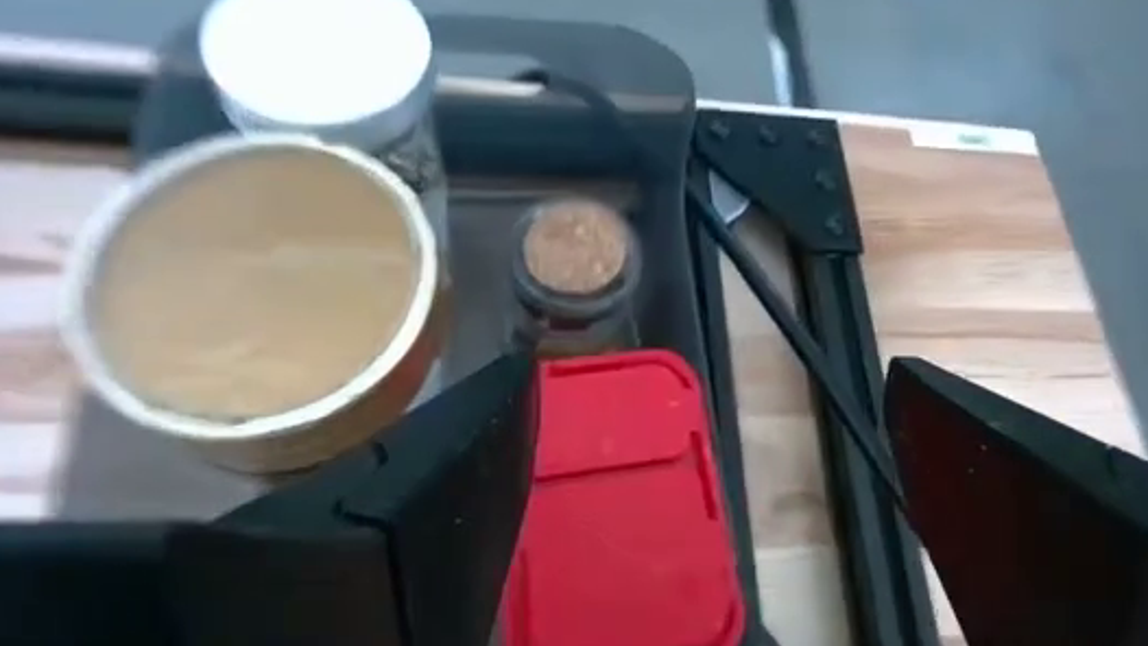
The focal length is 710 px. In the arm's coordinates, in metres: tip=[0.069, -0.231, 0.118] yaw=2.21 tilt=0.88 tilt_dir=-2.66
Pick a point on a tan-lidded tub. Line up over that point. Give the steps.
Tan-lidded tub: at (252, 293)
Spot straight below the gripper: (652, 462)
Offset right in the image ~ -0.078 m
Offset up in the image ~ 0.018 m
Image right, in the arm's axes = (cos(yaw), sin(yaw)) = (cos(2.21), sin(2.21)) = (-0.597, 0.803)
Image up, in the arm's axes = (-sin(yaw), cos(yaw)) = (-0.803, -0.597)
Move = offset right * image right + offset up * image up = -0.078 * (-0.597, 0.803) + 0.018 * (-0.803, -0.597) = (0.032, -0.073) m
Goal = tip + move = (0.069, -0.231) + (0.032, -0.073) = (0.101, -0.304) m
Distance to move = sqrt(0.032**2 + (-0.073)**2) = 0.080 m
Lined up to begin with (within 0.02 m)? 0.080 >= 0.02, so no
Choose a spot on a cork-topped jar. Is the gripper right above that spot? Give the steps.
Cork-topped jar: at (579, 254)
Spot straight below the gripper: (652, 462)
Offset right in the image ~ -0.017 m
Offset up in the image ~ 0.063 m
Image right, in the arm's axes = (cos(yaw), sin(yaw)) = (cos(2.21), sin(2.21)) = (-0.597, 0.803)
Image up, in the arm's axes = (-sin(yaw), cos(yaw)) = (-0.803, -0.597)
Move = offset right * image right + offset up * image up = -0.017 * (-0.597, 0.803) + 0.063 * (-0.803, -0.597) = (-0.040, -0.051) m
Goal = tip + move = (0.069, -0.231) + (-0.040, -0.051) = (0.029, -0.282) m
Distance to move = sqrt((-0.040)**2 + (-0.051)**2) = 0.065 m
Lined up (within 0.02 m)? 0.065 >= 0.02, so no
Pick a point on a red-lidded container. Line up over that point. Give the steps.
Red-lidded container: at (616, 479)
Spot straight below the gripper: (652, 462)
Offset right in the image ~ -0.008 m
Offset up in the image ~ -0.004 m
Image right, in the arm's axes = (cos(yaw), sin(yaw)) = (cos(2.21), sin(2.21)) = (-0.597, 0.803)
Image up, in the arm's axes = (-sin(yaw), cos(yaw)) = (-0.803, -0.597)
Move = offset right * image right + offset up * image up = -0.008 * (-0.597, 0.803) + (-0.004) * (-0.803, -0.597) = (0.008, -0.004) m
Goal = tip + move = (0.069, -0.231) + (0.008, -0.004) = (0.077, -0.235) m
Distance to move = sqrt(0.008**2 + (-0.004)**2) = 0.009 m
Lined up to begin with (within 0.02 m)? 0.009 < 0.02, so yes
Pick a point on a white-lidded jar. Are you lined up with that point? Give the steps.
White-lidded jar: at (319, 46)
Spot straight below the gripper: (652, 462)
Offset right in the image ~ -0.080 m
Offset up in the image ~ 0.077 m
Image right, in the arm's axes = (cos(yaw), sin(yaw)) = (cos(2.21), sin(2.21)) = (-0.597, 0.803)
Image up, in the arm's axes = (-sin(yaw), cos(yaw)) = (-0.803, -0.597)
Move = offset right * image right + offset up * image up = -0.080 * (-0.597, 0.803) + 0.077 * (-0.803, -0.597) = (-0.014, -0.110) m
Goal = tip + move = (0.069, -0.231) + (-0.014, -0.110) = (0.055, -0.341) m
Distance to move = sqrt((-0.014)**2 + (-0.110)**2) = 0.111 m
Lined up (within 0.02 m)? 0.111 >= 0.02, so no
